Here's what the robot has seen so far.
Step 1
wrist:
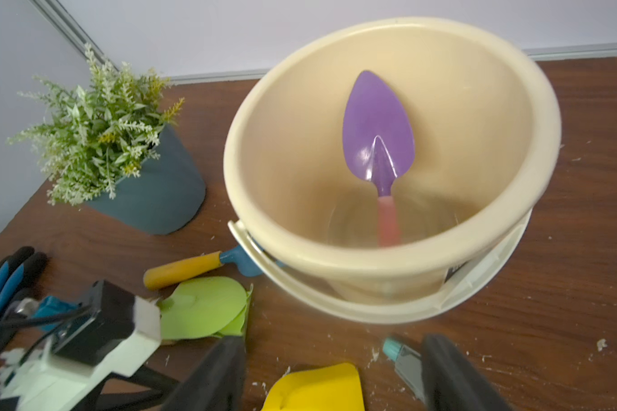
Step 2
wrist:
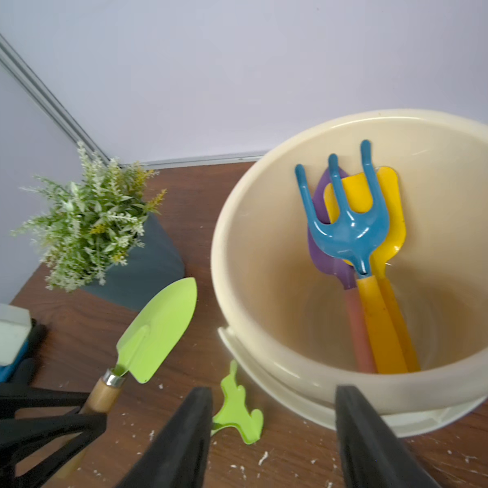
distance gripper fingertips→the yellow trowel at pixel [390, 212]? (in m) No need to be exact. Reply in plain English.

About 0.19 m straight-line.

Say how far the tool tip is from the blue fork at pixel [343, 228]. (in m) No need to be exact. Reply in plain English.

My estimate: 0.16 m.

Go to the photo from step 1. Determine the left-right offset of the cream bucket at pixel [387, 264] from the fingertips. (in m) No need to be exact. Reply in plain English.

About 0.03 m to the right.

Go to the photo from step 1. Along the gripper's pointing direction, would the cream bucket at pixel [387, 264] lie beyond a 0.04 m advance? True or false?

True

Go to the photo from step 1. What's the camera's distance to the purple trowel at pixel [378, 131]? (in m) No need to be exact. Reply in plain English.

Roughly 0.29 m.

